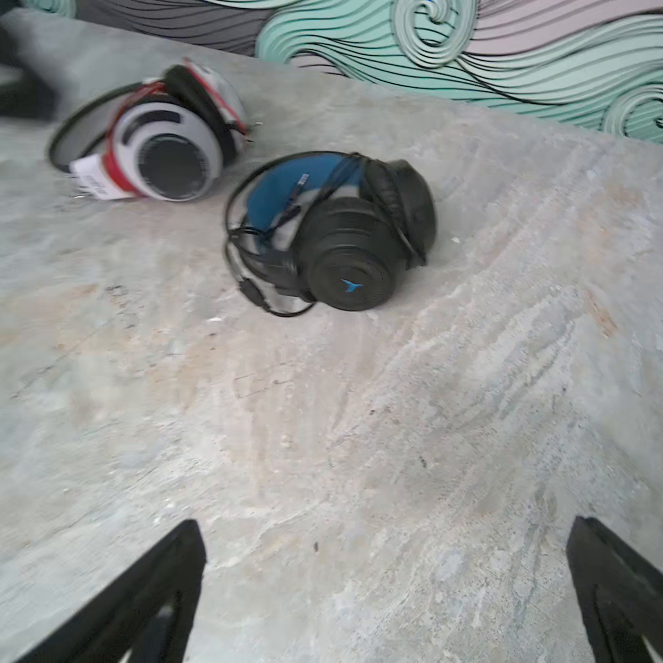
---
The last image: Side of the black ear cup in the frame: left.
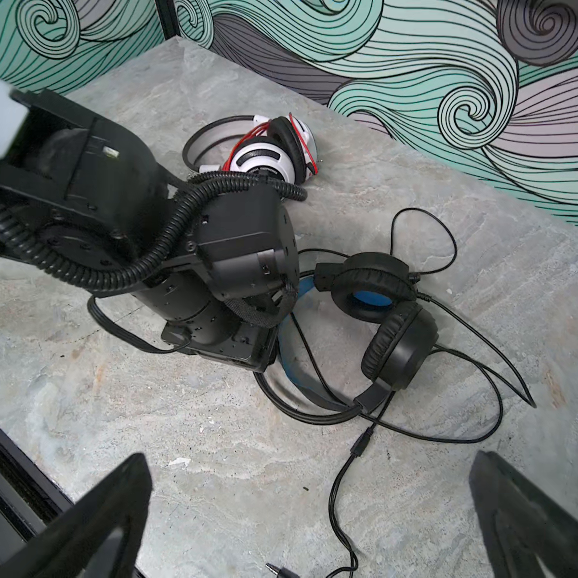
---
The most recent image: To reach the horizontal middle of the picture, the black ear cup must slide left.
